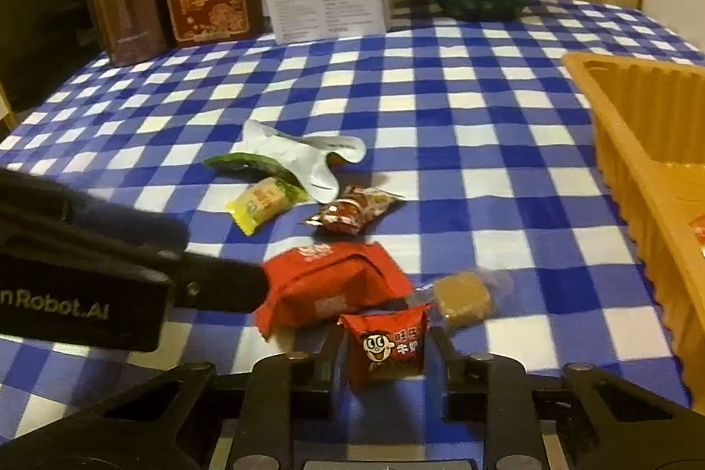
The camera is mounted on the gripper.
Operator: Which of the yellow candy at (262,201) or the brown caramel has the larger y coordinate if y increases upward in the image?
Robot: The yellow candy
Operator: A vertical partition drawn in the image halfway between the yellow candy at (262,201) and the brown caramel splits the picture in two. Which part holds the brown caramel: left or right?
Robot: Right
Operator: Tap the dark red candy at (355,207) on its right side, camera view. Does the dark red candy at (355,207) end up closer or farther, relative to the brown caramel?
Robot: Farther
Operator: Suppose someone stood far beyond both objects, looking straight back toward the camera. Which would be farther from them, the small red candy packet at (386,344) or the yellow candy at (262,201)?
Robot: The small red candy packet
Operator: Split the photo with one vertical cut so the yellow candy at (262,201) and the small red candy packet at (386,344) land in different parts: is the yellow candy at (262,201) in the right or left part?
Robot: Left
